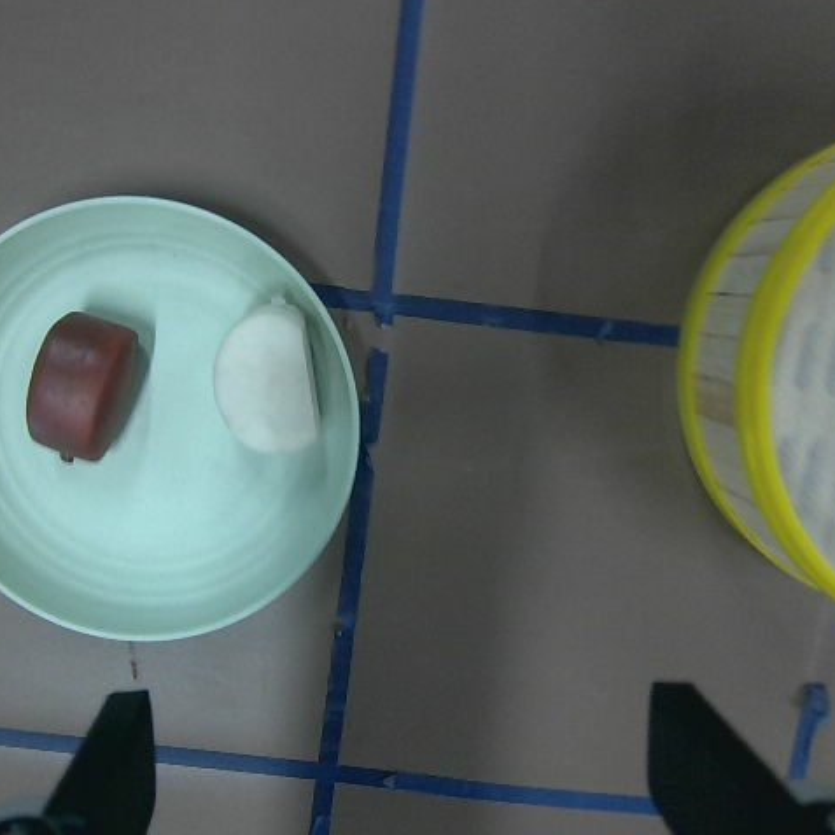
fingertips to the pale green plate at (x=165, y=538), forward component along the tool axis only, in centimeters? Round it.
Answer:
roughly 23 cm
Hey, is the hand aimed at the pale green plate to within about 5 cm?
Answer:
nope
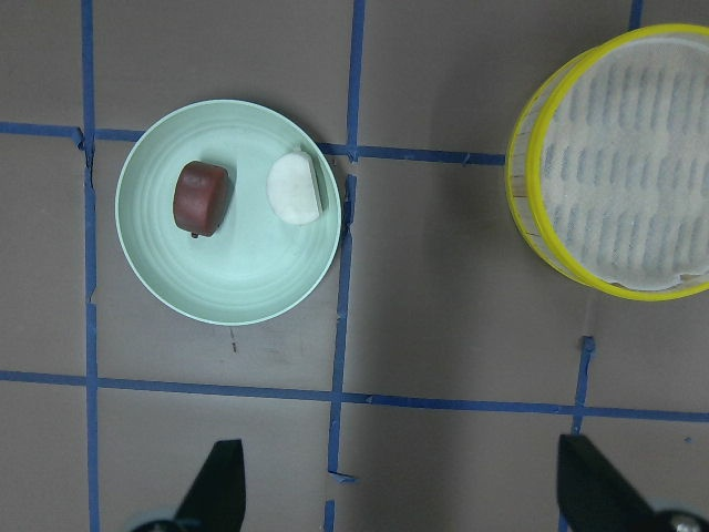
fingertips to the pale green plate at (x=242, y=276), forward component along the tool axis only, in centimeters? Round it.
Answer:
roughly 33 cm
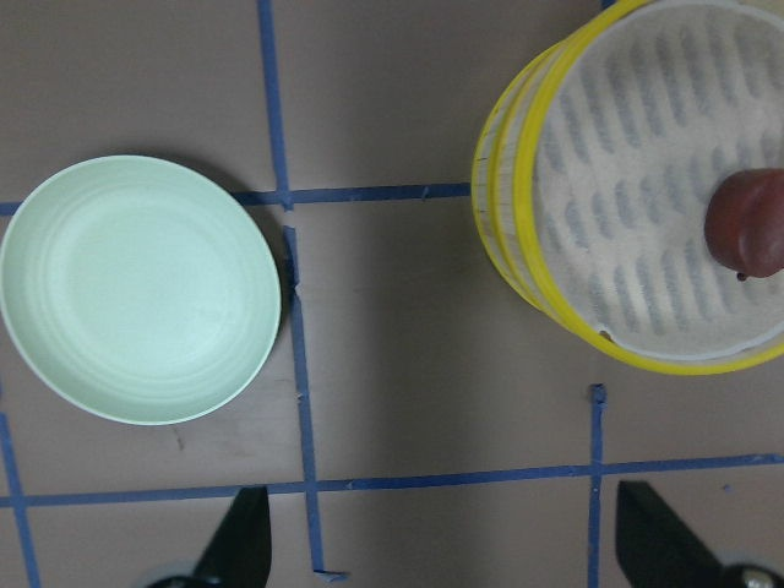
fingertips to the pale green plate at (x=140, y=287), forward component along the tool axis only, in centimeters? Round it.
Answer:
roughly 28 cm
